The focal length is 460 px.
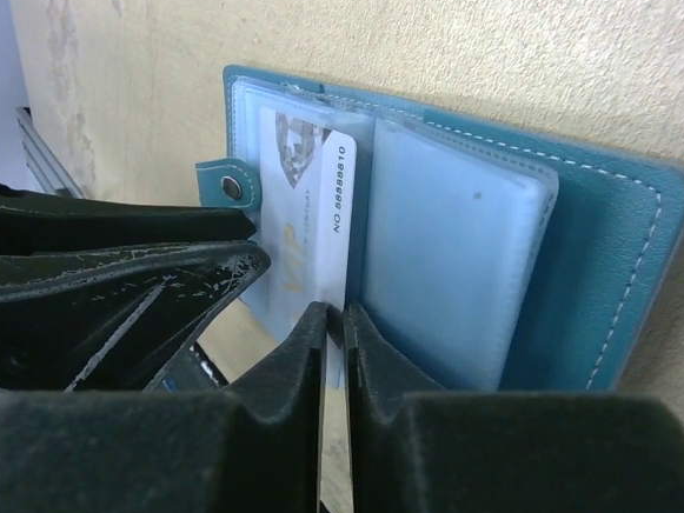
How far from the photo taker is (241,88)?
0.162 meters

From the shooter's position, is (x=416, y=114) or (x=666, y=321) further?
(x=416, y=114)

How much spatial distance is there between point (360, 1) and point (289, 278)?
0.090 m

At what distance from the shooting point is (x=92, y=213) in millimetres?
153

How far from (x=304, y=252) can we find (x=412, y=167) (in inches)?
2.19

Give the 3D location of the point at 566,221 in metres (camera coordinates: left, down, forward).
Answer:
(-0.045, -0.007, 0.092)

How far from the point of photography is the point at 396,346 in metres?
0.128

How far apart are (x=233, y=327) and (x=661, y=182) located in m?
0.203

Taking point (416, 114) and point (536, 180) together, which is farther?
point (416, 114)

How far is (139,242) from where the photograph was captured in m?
0.164

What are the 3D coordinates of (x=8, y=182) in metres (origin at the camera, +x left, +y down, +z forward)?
(0.446, -0.099, 0.609)

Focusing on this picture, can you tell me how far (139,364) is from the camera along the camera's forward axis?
157mm

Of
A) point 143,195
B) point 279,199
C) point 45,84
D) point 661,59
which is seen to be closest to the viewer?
point 661,59

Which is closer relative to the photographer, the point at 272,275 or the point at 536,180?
the point at 536,180

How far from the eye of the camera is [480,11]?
3.96 inches

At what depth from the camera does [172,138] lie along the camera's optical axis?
24.3 cm

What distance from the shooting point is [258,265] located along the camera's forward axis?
164 millimetres

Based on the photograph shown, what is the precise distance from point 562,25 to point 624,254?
0.046 m

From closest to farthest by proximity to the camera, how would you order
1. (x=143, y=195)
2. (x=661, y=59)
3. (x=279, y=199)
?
1. (x=661, y=59)
2. (x=279, y=199)
3. (x=143, y=195)

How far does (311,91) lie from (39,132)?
523 millimetres

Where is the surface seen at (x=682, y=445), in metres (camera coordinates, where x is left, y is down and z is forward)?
(-0.024, 0.013, 0.032)

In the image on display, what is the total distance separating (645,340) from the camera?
91 millimetres

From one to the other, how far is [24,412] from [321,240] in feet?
0.357
